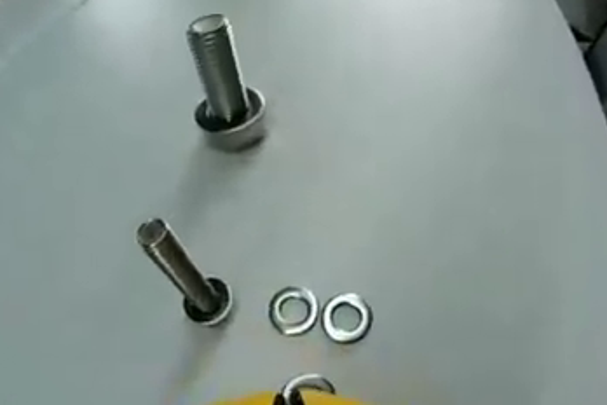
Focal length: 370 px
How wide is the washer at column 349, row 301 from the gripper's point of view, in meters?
0.019 meters
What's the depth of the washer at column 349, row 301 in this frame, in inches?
5.6 inches
